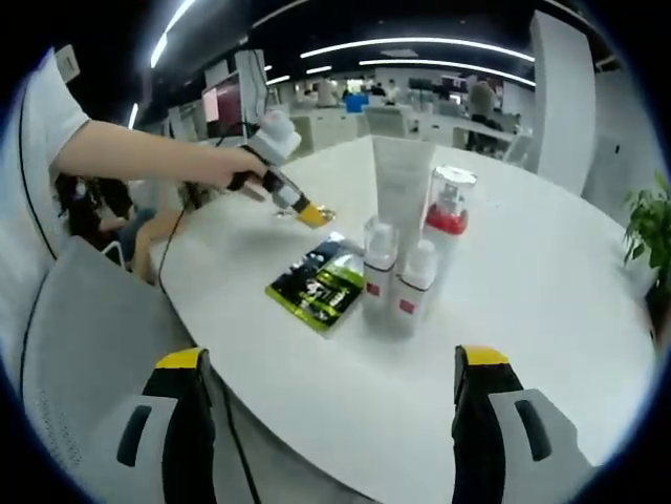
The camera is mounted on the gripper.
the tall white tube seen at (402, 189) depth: 19.9 centimeters
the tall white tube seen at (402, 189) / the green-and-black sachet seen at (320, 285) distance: 16.8 centimeters
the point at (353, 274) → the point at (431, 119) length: 243.5 centimeters
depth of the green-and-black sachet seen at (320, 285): 30.2 centimeters
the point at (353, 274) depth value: 30.9 centimeters
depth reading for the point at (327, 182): 59.2 centimeters
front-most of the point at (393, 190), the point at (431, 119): the point at (393, 190)
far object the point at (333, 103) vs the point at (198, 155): the point at (333, 103)
